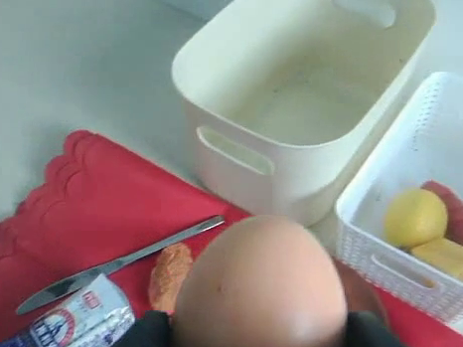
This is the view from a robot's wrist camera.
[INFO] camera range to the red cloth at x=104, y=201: 20.2 inches
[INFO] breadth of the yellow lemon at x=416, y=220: 2.2 inches
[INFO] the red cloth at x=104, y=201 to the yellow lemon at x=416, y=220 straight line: 12.2 inches
